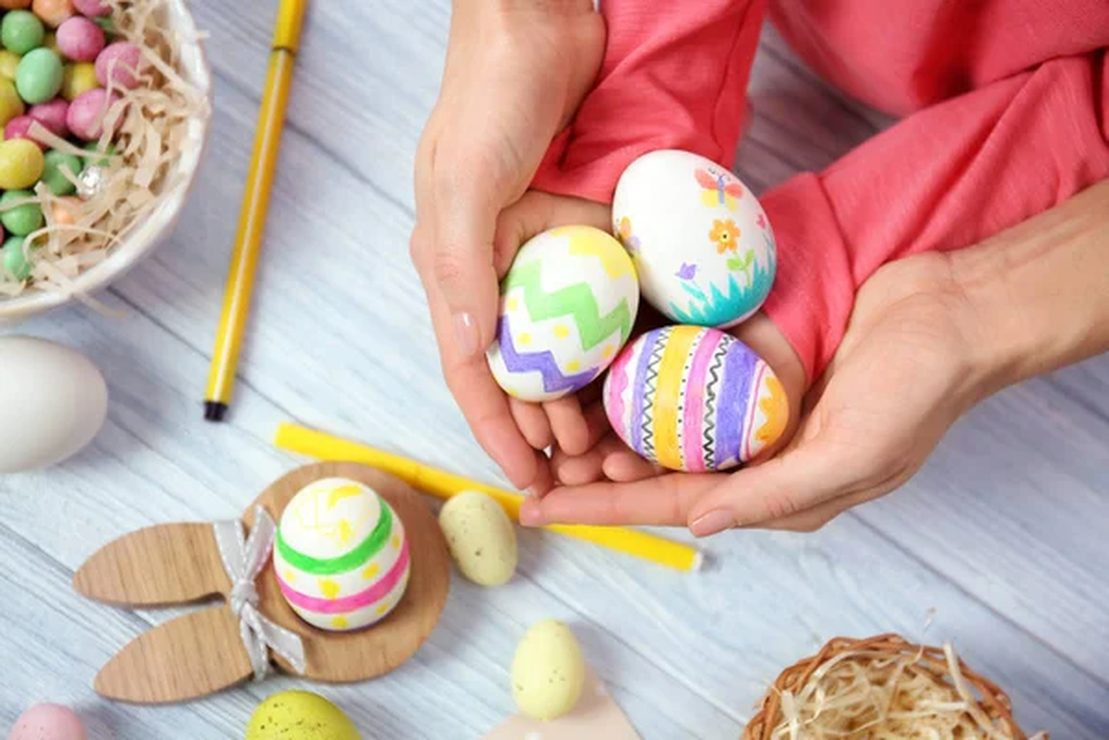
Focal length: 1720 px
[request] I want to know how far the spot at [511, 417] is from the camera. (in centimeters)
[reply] ~54.3 centimetres
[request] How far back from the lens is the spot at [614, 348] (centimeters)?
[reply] ~52.2 centimetres
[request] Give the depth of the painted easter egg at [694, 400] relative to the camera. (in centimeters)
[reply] ~51.3 centimetres
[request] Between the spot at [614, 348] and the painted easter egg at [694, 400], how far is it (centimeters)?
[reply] ~2.9 centimetres
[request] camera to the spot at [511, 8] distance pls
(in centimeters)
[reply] ~55.6 centimetres
